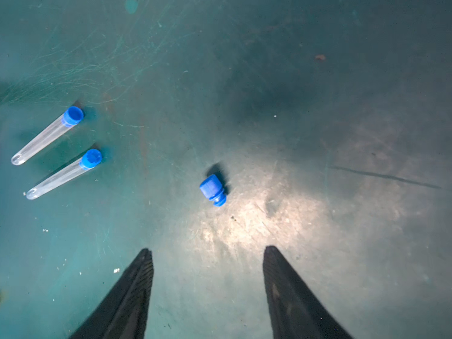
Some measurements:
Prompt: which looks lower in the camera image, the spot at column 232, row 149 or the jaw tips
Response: The jaw tips.

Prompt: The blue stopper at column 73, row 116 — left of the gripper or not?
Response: Yep.

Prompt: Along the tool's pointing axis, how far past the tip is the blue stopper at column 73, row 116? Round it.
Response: 13 cm.

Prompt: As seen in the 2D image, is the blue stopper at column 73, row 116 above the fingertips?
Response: Yep.

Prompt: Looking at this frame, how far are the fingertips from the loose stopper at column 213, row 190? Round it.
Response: 6 cm.

